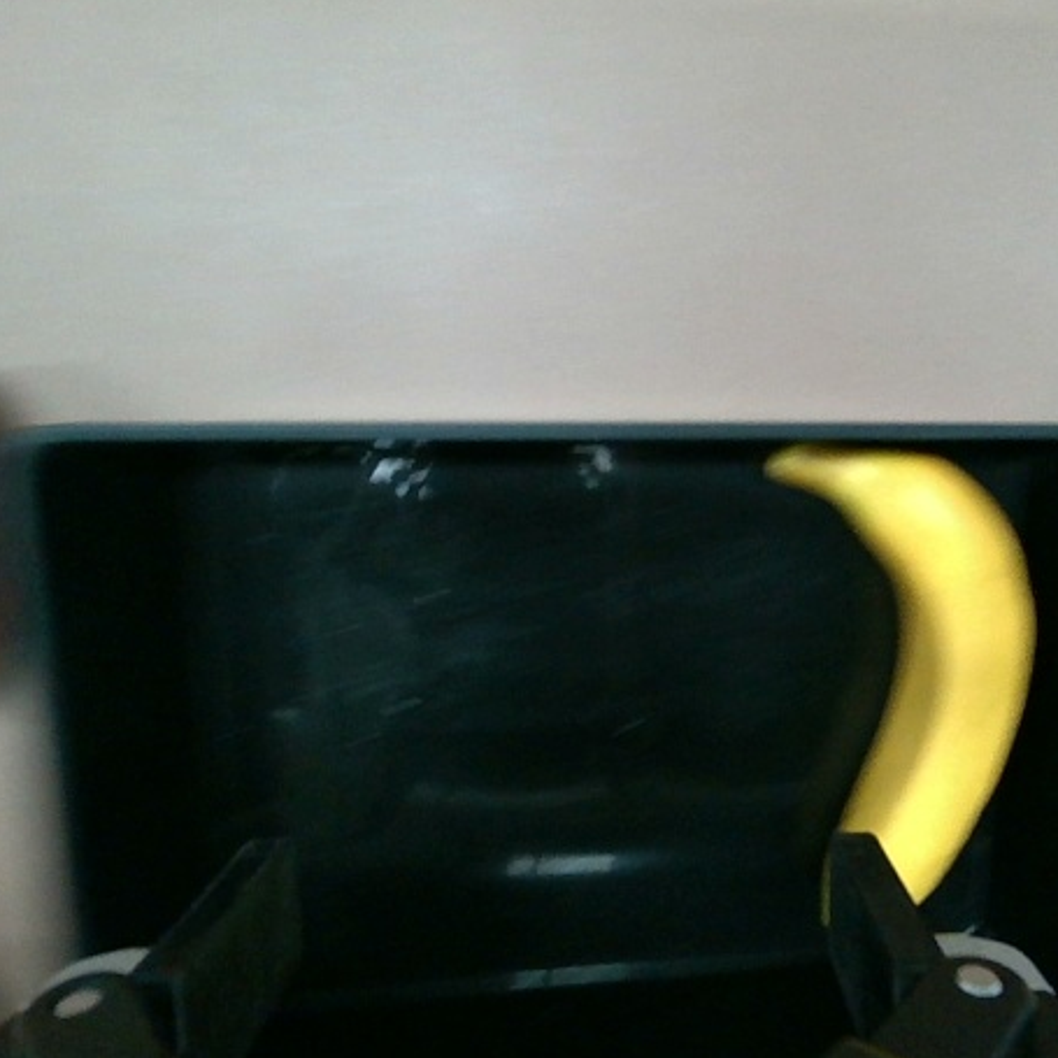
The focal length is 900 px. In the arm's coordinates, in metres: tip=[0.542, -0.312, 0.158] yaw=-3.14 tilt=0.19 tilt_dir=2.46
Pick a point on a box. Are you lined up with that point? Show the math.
Box: at (154, 645)
Spot straight below the gripper: (530, 596)
Error right in the picture ≈ -0.121 m
Error up in the picture ≈ -0.002 m
Picture right, in the arm's axes = (cos(yaw), sin(yaw)) = (cos(-3.14), sin(-3.14)) = (-1.000, -0.002)
Picture up, in the arm's axes = (-sin(yaw), cos(yaw)) = (0.002, -1.000)
Move = error right × picture right + error up × picture up = -0.121 × (-1.000, -0.002) + (-0.002) × (0.002, -1.000) = (0.121, 0.002) m
New position = tip + move = (0.542, -0.312) + (0.121, 0.002) = (0.663, -0.310) m
Length of the move = √(0.121² + 0.002²) = 0.121 m
Lined up (within 0.02 m)? 0.121 ≥ 0.02, so no
